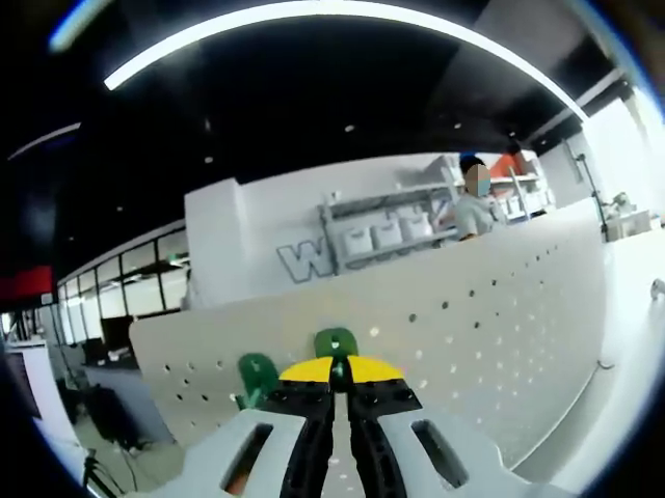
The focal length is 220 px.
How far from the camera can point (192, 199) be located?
231.1 centimetres

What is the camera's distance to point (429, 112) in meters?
2.077

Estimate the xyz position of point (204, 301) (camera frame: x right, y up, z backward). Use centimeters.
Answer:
(-145.1, -53.3, -209.3)

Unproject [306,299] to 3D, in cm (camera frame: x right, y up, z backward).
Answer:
(-1.7, -2.7, -12.7)

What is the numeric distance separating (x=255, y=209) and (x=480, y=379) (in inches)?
110.61

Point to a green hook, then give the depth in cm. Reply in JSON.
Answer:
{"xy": [335, 341], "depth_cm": 11.1}

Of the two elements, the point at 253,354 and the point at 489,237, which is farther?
the point at 489,237

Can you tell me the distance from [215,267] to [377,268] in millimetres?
2522

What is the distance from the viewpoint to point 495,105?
1.908 metres

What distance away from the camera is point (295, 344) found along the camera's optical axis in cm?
12.3

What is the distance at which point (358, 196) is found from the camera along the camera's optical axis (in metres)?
2.188

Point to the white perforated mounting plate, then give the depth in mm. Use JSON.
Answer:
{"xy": [477, 332], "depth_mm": 134}

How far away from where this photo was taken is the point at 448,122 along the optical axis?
2.286 meters

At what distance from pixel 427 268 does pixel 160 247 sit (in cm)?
404.6

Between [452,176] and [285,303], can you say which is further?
[452,176]

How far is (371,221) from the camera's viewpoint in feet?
8.951

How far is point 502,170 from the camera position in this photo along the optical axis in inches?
121.01

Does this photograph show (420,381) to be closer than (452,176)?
Yes

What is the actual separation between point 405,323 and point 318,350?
57mm
